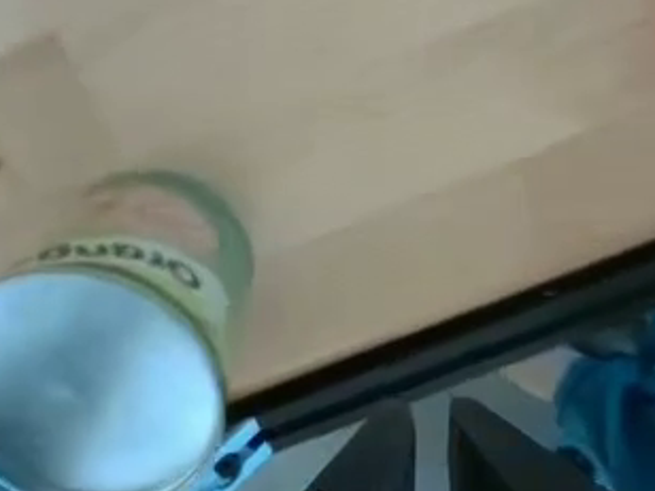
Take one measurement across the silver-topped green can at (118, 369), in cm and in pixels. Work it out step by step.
Actual size ≈ 6.4 cm
Edge pixels: (22, 264), (207, 467)
Size in the image = sqrt((207 - 22)^2 + (467 - 264)^2) = 275 px
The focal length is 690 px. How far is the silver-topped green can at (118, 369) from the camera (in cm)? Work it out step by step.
Distance = focal length * actual size / size in the image = 690 * 6.4 / 275 = 16.1 cm
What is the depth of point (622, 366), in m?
1.07
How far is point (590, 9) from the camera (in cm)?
22.3
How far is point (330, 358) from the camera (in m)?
0.27
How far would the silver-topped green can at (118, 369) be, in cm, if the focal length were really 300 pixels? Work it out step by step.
Distance = focal length * actual size / size in the image = 300 * 6.4 / 275 = 7.0 cm
